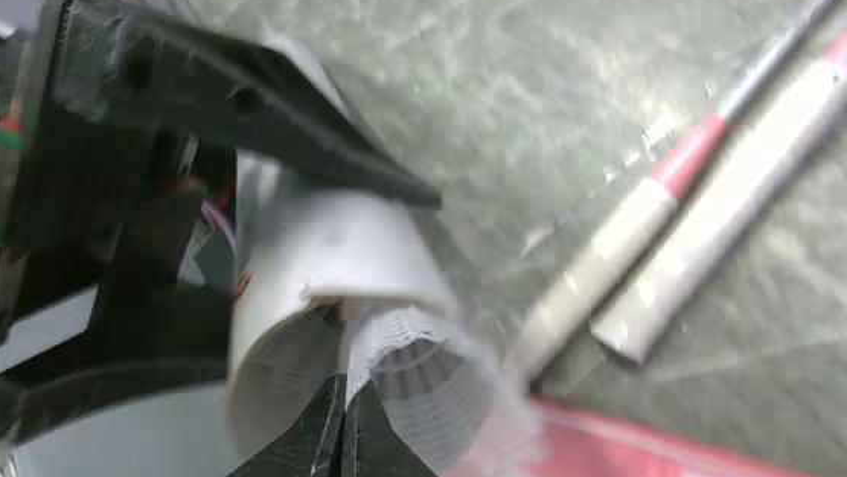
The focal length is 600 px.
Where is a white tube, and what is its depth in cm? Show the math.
Pixel: (808, 107)
Endpoints: (708, 183), (752, 219)
Apparent size = √((752 - 708)² + (219 - 183)²) = 57 px
Actual size ≈ 2.7 cm
Depth = focal length × actual size / apparent size = 600 × 2.7 / 57 = 28.4 cm
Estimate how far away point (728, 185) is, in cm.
29.0
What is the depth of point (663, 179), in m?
0.311
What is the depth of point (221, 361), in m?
0.199
